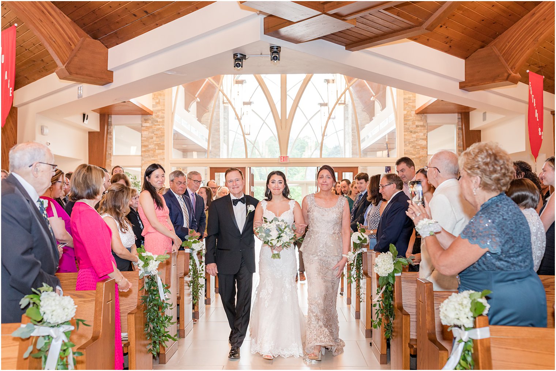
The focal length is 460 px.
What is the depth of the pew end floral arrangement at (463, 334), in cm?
216.2
